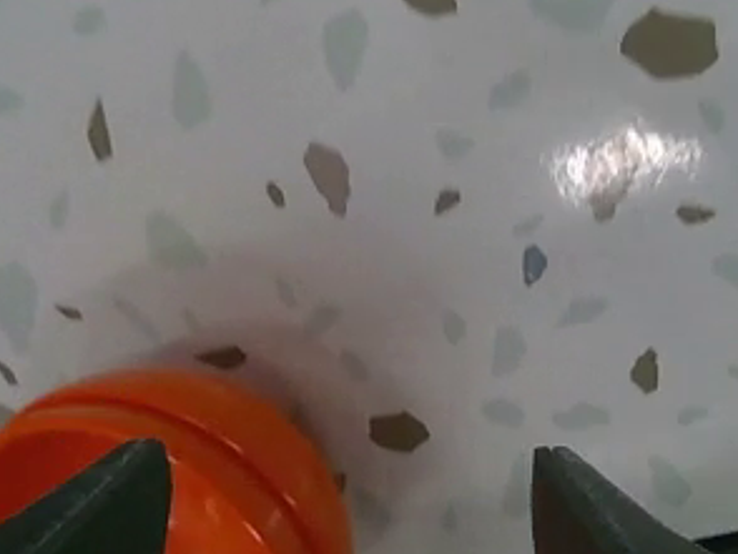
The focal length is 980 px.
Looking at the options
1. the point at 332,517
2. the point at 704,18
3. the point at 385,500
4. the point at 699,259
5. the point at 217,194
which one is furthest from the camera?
the point at 385,500

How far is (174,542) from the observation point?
297 millimetres

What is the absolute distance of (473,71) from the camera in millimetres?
239

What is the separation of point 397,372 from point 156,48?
4.43 inches

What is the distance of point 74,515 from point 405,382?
0.599 ft

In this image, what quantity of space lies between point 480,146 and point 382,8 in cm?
4.2

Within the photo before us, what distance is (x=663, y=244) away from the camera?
239 millimetres

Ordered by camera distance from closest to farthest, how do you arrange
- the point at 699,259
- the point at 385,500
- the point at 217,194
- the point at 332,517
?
the point at 699,259
the point at 332,517
the point at 217,194
the point at 385,500

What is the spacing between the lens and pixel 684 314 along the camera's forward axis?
0.244 m

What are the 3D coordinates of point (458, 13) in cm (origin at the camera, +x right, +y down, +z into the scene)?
(2.1, -6.3, 23.5)

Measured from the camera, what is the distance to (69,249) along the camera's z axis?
1.017 ft

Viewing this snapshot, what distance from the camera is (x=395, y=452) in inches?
11.67

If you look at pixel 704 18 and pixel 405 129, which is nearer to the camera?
pixel 704 18

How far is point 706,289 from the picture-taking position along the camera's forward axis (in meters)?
0.240

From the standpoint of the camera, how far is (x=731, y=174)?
0.226 metres

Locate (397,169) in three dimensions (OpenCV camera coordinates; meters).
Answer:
(0.008, -0.028, 0.257)

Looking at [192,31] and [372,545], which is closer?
[192,31]

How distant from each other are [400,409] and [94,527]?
0.186 metres

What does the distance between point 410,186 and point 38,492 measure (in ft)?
0.449

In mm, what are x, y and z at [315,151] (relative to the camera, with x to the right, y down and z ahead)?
(-14, -34, 264)

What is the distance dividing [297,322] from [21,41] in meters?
0.113

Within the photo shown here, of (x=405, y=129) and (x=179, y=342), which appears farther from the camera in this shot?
(x=179, y=342)

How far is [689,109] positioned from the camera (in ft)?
0.734
